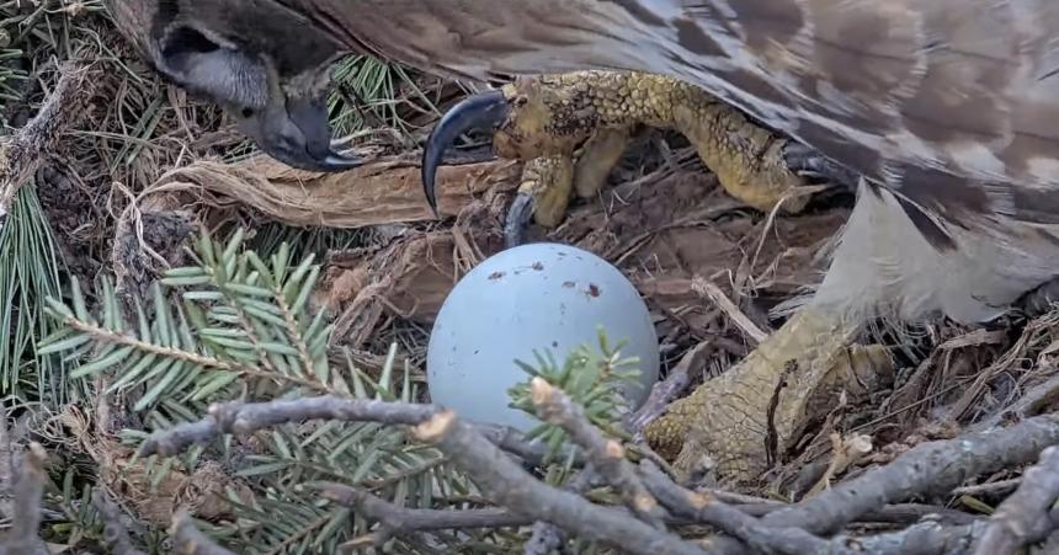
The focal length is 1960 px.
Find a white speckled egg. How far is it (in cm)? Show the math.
Pixel: (530, 324)
Endpoints: (426, 363), (636, 292)
Span in pixels = √((636 - 426)² + (363 - 292)²) = 222 px
Physical span ≈ 5.1 cm
Depth = focal length · physical span / span in pixels = 1960 · 5.1 / 222 = 45.0 cm
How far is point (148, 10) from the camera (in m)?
0.429
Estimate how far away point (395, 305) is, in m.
0.521
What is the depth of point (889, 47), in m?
0.400
